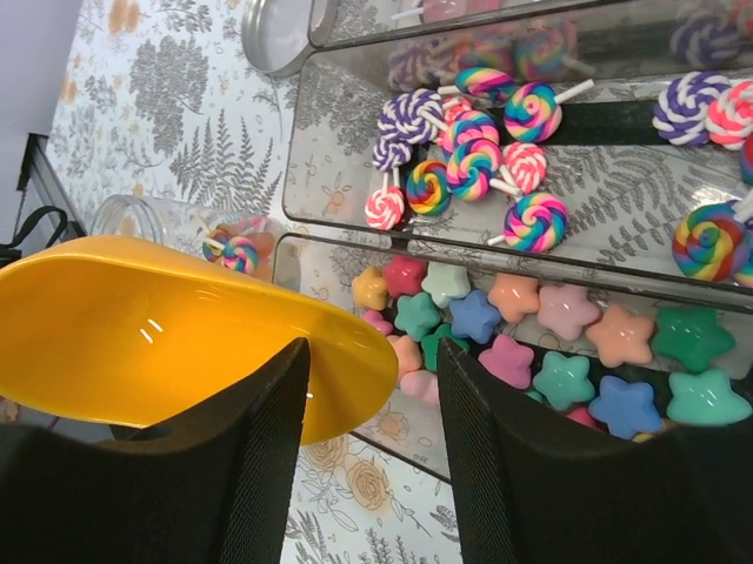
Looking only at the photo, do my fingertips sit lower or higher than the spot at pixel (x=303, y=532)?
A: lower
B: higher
B: higher
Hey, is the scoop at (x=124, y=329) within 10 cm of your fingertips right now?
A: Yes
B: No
A: Yes
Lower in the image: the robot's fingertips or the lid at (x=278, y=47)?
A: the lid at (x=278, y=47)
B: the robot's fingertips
B: the robot's fingertips
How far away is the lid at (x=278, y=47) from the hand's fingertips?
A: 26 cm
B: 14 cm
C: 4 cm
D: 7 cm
A: 26 cm
